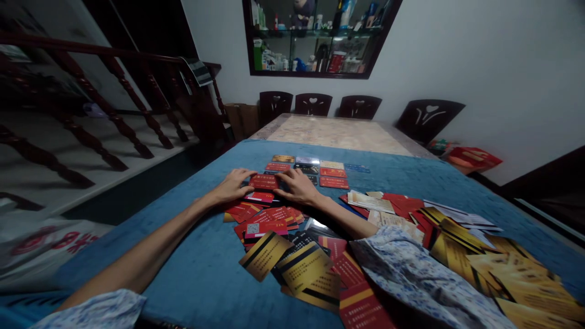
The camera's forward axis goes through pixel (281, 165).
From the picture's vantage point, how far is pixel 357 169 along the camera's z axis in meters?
0.538

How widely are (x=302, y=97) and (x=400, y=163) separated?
146.0cm

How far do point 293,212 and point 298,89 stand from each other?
1.798 meters

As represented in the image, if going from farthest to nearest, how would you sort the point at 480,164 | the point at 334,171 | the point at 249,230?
the point at 480,164, the point at 334,171, the point at 249,230

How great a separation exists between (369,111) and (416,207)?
1.669 metres

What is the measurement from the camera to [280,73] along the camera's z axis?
5.449 ft

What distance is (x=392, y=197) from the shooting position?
1.353ft

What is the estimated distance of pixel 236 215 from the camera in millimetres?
331

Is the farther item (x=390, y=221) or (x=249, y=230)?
(x=390, y=221)

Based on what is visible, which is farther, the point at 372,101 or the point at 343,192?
the point at 372,101

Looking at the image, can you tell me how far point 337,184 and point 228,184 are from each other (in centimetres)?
32.0

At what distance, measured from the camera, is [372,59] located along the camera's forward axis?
1.388 metres

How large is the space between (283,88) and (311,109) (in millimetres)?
498

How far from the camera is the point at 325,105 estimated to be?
5.389ft

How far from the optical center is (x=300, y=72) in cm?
161.4

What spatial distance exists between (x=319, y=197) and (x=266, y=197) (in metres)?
0.139

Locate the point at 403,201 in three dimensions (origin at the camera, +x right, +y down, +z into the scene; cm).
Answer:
(33.7, 13.4, 39.8)

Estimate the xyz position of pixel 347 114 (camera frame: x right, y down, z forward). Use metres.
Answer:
(0.755, -0.769, 1.658)

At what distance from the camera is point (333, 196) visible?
1.314 ft

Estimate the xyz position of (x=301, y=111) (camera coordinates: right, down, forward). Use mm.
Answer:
(223, -837, 1681)

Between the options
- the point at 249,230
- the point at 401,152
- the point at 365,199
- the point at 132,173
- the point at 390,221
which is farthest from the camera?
the point at 132,173

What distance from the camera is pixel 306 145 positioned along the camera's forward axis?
700 mm

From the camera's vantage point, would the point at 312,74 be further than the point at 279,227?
Yes
